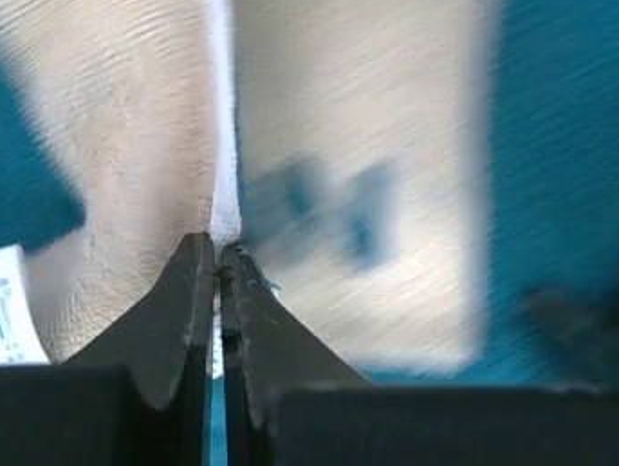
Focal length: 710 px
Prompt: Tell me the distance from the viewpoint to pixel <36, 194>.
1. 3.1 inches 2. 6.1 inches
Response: 2

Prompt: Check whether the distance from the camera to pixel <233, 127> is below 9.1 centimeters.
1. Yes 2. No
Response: 2

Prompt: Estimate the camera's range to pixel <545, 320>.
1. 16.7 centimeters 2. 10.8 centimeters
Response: 1

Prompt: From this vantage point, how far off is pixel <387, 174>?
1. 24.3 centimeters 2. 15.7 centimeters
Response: 2

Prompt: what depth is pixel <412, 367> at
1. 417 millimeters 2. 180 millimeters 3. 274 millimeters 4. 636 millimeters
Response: 2

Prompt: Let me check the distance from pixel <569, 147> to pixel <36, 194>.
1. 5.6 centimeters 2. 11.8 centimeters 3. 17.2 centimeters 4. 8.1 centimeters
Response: 2

